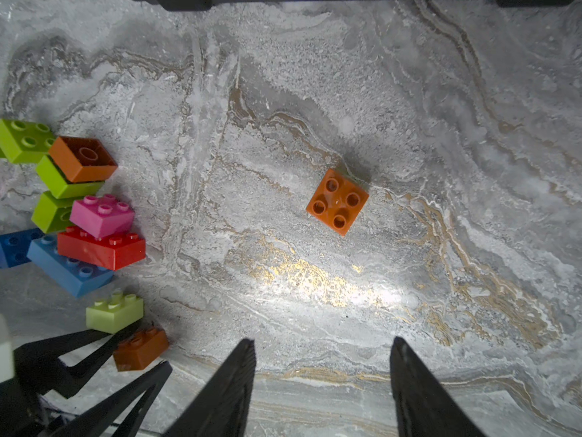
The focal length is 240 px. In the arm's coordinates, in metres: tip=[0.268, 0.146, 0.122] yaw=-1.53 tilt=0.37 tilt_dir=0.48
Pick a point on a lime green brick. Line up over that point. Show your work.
Lime green brick: at (114, 313)
Where the gripper would land: (346, 259)
Offset right in the image ~ -0.215 m
Offset up in the image ~ -0.055 m
Image right, in the arm's axes = (cos(yaw), sin(yaw)) = (cos(-1.53), sin(-1.53)) = (0.041, -0.999)
Image up, in the arm's axes = (-sin(yaw), cos(yaw)) = (0.999, 0.041)
Move = offset right * image right + offset up * image up = -0.215 * (0.041, -0.999) + (-0.055) * (0.999, 0.041) = (-0.064, 0.213) m
Goal = tip + move = (0.268, 0.146) + (-0.064, 0.213) = (0.204, 0.359) m
Length of the move = sqrt((-0.064)**2 + 0.213**2) = 0.222 m
Lined up before the move (within 0.02 m)? 0.222 >= 0.02, so no
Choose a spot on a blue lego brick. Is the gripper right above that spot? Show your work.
Blue lego brick: at (78, 276)
Where the gripper would land: (346, 259)
Offset right in the image ~ -0.247 m
Offset up in the image ~ -0.024 m
Image right, in the arm's axes = (cos(yaw), sin(yaw)) = (cos(-1.53), sin(-1.53)) = (0.041, -0.999)
Image up, in the arm's axes = (-sin(yaw), cos(yaw)) = (0.999, 0.041)
Move = offset right * image right + offset up * image up = -0.247 * (0.041, -0.999) + (-0.024) * (0.999, 0.041) = (-0.034, 0.246) m
Goal = tip + move = (0.268, 0.146) + (-0.034, 0.246) = (0.234, 0.392) m
Length of the move = sqrt((-0.034)**2 + 0.246**2) = 0.248 m
Lined up (within 0.02 m)? 0.248 >= 0.02, so no
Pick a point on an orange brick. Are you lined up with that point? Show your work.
Orange brick: at (338, 201)
Where the gripper would land: (346, 259)
Offset right in the image ~ -0.004 m
Offset up in the image ~ 0.049 m
Image right, in the arm's axes = (cos(yaw), sin(yaw)) = (cos(-1.53), sin(-1.53)) = (0.041, -0.999)
Image up, in the arm's axes = (-sin(yaw), cos(yaw)) = (0.999, 0.041)
Move = offset right * image right + offset up * image up = -0.004 * (0.041, -0.999) + 0.049 * (0.999, 0.041) = (0.049, 0.006) m
Goal = tip + move = (0.268, 0.146) + (0.049, 0.006) = (0.317, 0.152) m
Length of the move = sqrt(0.049**2 + 0.006**2) = 0.049 m
Lined up (within 0.02 m)? 0.049 >= 0.02, so no
